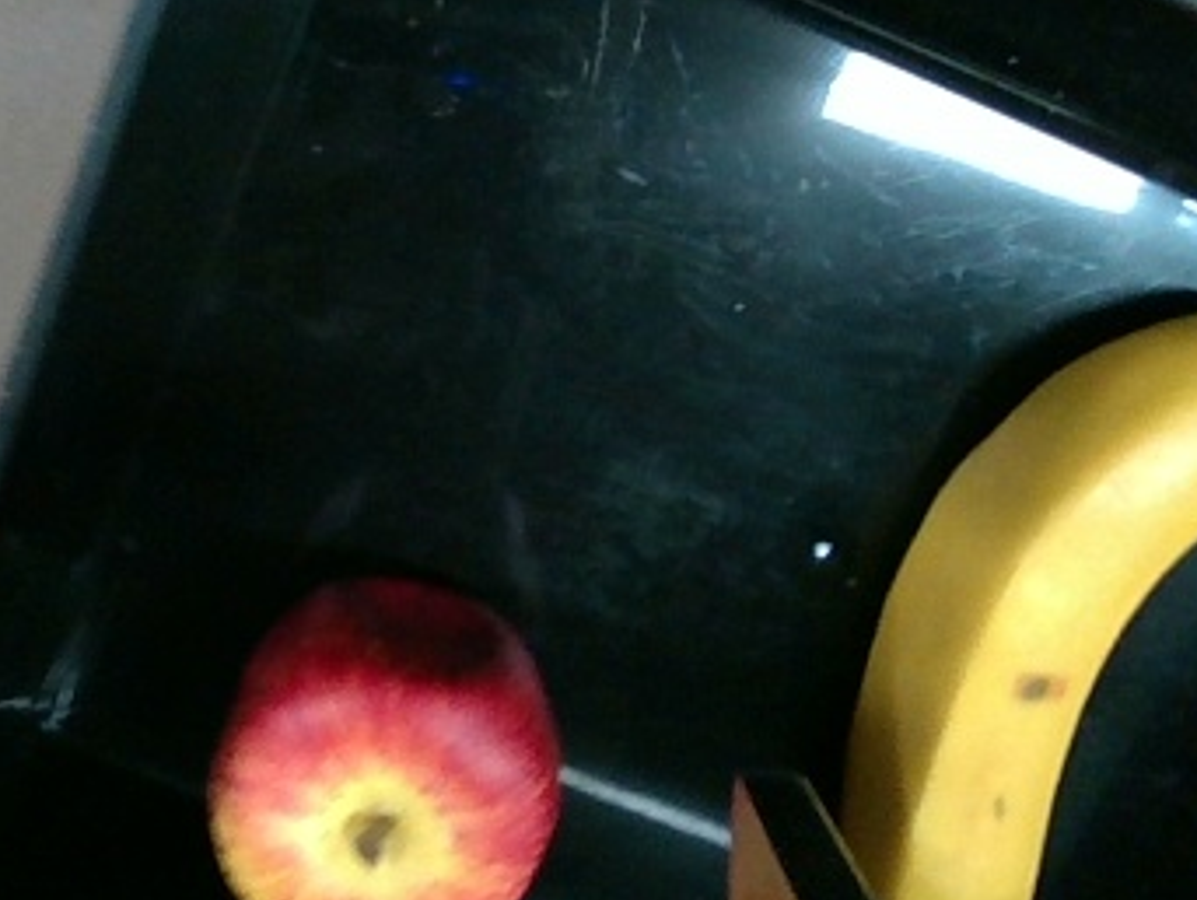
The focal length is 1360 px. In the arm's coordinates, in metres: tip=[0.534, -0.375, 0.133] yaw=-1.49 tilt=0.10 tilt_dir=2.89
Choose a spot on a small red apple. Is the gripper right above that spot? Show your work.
Small red apple: pixel (386, 775)
Going straight down, the gripper lands at: (391, 496)
Offset right in the image ≈ 0.001 m
Offset up in the image ≈ -0.034 m
Image right, in the arm's axes = (cos(yaw), sin(yaw)) = (cos(-1.49), sin(-1.49)) = (0.081, -0.997)
Image up, in the arm's axes = (-sin(yaw), cos(yaw)) = (0.997, 0.081)
Move = offset right · image right + offset up · image up = 0.001 · (0.081, -0.997) + (-0.034) · (0.997, 0.081) = (-0.034, -0.004) m
Goal = tip + move = (0.534, -0.375) + (-0.034, -0.004) = (0.500, -0.379) m
Distance to move = √((-0.034)² + (-0.004)²) = 0.034 m
Lined up (within 0.02 m)? 0.034 ≥ 0.02, so no
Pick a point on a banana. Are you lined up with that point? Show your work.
Banana: pixel (1188, 421)
Going straight down, the gripper lands at: (391, 496)
Offset right in the image ≈ 0.157 m
Offset up in the image ≈ 0.022 m
Image right, in the arm's axes = (cos(yaw), sin(yaw)) = (cos(-1.49), sin(-1.49)) = (0.081, -0.997)
Image up, in the arm's axes = (-sin(yaw), cos(yaw)) = (0.997, 0.081)
Move = offset right · image right + offset up · image up = 0.157 · (0.081, -0.997) + 0.022 · (0.997, 0.081) = (0.035, -0.155) m
Goal = tip + move = (0.534, -0.375) + (0.035, -0.155) = (0.569, -0.530) m
Distance to move = √(0.035² + (-0.155)²) = 0.159 m
Lined up (within 0.02 m)? 0.159 ≥ 0.02, so no
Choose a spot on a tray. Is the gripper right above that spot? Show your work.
Tray: pixel (610, 159)
Going straight down, the gripper lands at: (391, 496)
Offset right in the image ≈ 0.048 m
Offset up in the image ≈ 0.073 m
Image right, in the arm's axes = (cos(yaw), sin(yaw)) = (cos(-1.49), sin(-1.49)) = (0.081, -0.997)
Image up, in the arm's axes = (-sin(yaw), cos(yaw)) = (0.997, 0.081)
Move = offset right · image right + offset up · image up = 0.048 · (0.081, -0.997) + 0.073 · (0.997, 0.081) = (0.077, -0.042) m
Goal = tip + move = (0.534, -0.375) + (0.077, -0.042) = (0.611, -0.417) m
Distance to move = √(0.077² + (-0.042)²) = 0.088 m
Lined up (within 0.02 m)? 0.088 ≥ 0.02, so no
